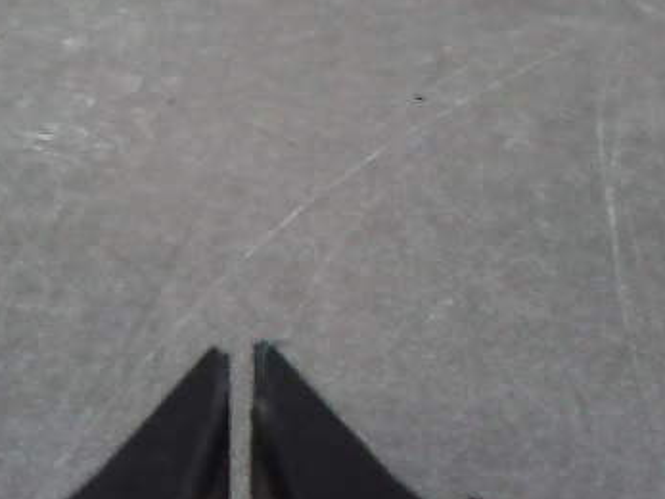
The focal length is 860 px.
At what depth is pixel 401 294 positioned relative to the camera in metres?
0.330

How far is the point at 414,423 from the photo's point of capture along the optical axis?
283 millimetres

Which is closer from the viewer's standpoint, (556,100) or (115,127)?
(115,127)

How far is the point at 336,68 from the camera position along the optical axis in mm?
469

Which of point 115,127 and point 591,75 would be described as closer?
point 115,127

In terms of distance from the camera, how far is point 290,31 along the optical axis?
0.499 m

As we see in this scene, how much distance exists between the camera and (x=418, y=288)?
13.20 inches

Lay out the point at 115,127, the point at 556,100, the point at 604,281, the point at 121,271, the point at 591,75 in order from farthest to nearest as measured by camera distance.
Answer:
the point at 591,75 → the point at 556,100 → the point at 115,127 → the point at 604,281 → the point at 121,271

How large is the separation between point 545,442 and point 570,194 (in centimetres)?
15.2

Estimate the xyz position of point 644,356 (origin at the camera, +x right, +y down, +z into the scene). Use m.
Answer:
(0.110, 0.037, 0.328)

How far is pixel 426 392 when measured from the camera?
0.967ft

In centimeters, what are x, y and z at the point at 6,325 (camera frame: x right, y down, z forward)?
(-10.8, 2.5, 28.2)

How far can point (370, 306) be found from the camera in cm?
32.3

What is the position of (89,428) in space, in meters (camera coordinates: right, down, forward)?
(-0.072, 0.053, 0.258)

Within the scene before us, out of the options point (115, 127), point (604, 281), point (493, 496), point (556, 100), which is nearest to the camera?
point (493, 496)

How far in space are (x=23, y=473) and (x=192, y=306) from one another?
0.085 metres

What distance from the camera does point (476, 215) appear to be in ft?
1.245

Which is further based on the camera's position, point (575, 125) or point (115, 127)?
point (575, 125)

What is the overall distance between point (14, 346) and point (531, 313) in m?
0.186

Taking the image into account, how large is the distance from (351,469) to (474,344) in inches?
9.06

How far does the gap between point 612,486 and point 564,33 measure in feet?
1.164

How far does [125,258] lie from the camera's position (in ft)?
1.046

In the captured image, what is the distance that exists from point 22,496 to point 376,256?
0.534 ft
